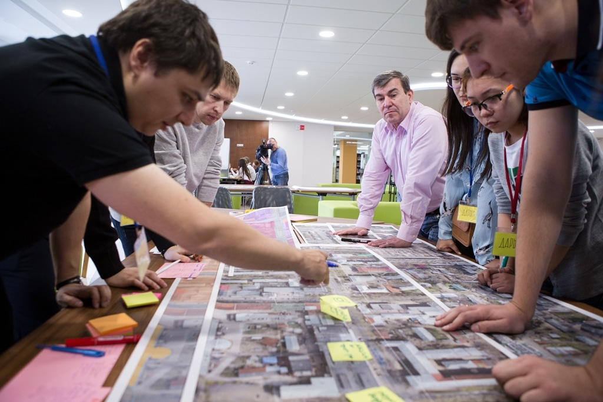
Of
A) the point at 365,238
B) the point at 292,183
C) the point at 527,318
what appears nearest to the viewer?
the point at 527,318

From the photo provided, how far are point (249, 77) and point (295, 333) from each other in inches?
284

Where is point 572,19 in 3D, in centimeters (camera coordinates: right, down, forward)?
(48, -32, 67)

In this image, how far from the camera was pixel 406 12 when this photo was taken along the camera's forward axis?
4.17 meters

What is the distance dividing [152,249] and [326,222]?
1.08 meters

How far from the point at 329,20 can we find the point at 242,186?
248 centimetres

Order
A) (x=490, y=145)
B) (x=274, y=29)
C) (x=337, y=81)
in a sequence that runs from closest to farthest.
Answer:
(x=490, y=145)
(x=274, y=29)
(x=337, y=81)

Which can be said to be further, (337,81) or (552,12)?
(337,81)

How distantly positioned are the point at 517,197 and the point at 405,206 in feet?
1.93

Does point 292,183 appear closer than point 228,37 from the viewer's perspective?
No

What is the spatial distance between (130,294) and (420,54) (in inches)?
224

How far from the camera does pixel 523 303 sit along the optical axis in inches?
32.3

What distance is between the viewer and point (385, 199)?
8.11 m

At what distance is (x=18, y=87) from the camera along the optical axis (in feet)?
1.86

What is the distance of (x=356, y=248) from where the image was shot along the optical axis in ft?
5.03

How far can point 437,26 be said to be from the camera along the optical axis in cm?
77

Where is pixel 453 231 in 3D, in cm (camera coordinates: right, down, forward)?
(66, 13, 162)

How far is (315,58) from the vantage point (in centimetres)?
600

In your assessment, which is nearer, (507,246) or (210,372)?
(210,372)

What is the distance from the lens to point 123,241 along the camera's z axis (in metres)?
1.72

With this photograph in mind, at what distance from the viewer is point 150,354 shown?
64 centimetres

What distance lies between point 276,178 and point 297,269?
8.41m

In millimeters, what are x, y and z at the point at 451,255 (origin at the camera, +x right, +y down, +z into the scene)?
(587, 214, 1469)
